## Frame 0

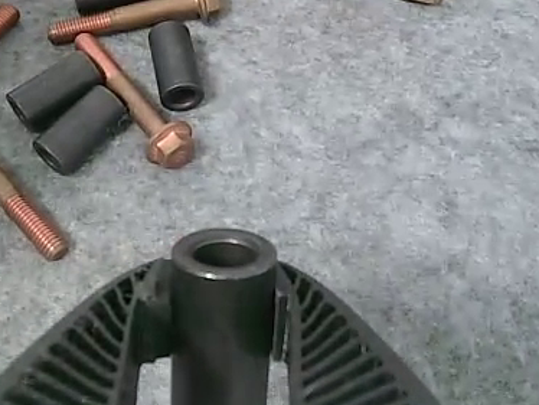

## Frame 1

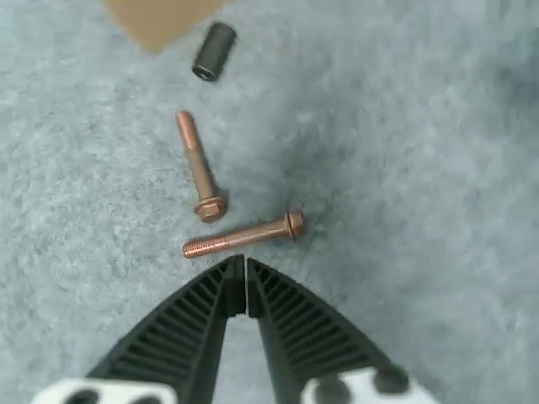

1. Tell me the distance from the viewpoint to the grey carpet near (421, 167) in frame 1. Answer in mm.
approx. 225 millimetres
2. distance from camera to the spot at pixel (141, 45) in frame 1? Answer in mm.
approx. 253 millimetres
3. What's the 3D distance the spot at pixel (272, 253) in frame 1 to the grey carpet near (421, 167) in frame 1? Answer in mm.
approx. 102 millimetres
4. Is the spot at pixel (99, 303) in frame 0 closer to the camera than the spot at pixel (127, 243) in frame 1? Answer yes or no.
yes
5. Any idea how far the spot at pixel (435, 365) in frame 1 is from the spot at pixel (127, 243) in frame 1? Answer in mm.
approx. 193 millimetres
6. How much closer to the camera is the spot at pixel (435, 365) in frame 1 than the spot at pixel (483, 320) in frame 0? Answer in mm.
35 millimetres
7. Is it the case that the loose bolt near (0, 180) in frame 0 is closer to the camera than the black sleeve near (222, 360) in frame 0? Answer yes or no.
no
